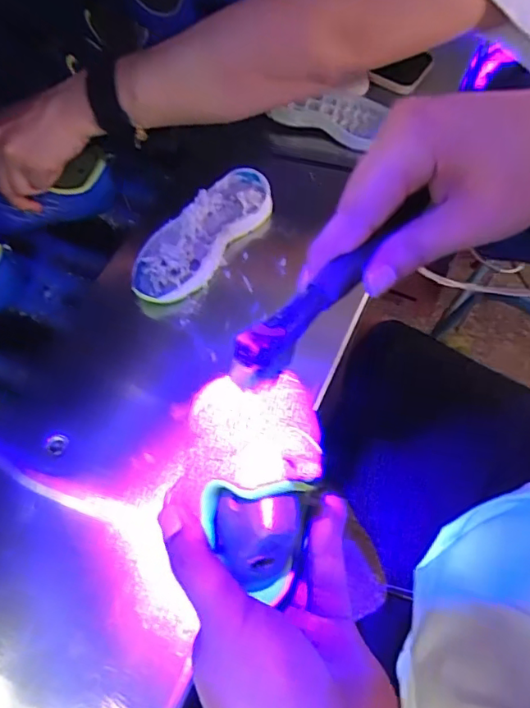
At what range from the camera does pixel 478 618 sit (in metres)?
0.35

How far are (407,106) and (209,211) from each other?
304mm

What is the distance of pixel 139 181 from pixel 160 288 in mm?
212

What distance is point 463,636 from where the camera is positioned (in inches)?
13.95

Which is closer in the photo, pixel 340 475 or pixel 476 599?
pixel 476 599

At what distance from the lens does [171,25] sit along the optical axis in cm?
72.8

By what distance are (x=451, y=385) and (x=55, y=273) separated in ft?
1.50

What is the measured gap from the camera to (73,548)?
0.57 m

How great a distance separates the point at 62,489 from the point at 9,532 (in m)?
0.06

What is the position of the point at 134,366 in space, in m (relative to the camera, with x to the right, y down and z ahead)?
(-0.149, 0.015, 0.612)

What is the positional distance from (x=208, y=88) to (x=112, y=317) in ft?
0.86

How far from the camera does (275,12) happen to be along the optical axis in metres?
0.42

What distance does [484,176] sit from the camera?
24.2 cm

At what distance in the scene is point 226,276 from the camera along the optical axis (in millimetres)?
519

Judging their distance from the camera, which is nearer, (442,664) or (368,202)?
(368,202)

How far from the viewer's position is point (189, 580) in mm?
232

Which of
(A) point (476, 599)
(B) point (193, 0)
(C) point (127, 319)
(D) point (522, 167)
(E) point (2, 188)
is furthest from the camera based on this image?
(B) point (193, 0)

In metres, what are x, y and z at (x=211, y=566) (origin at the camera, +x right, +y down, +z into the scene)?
(-0.023, 0.092, 0.234)

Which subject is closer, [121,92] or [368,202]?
[368,202]

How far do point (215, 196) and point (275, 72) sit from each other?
0.440ft

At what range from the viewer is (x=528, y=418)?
58.0cm

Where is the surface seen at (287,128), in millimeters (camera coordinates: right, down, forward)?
(26, -264, 628)

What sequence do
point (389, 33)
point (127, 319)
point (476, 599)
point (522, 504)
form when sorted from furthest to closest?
point (127, 319) > point (389, 33) > point (522, 504) > point (476, 599)
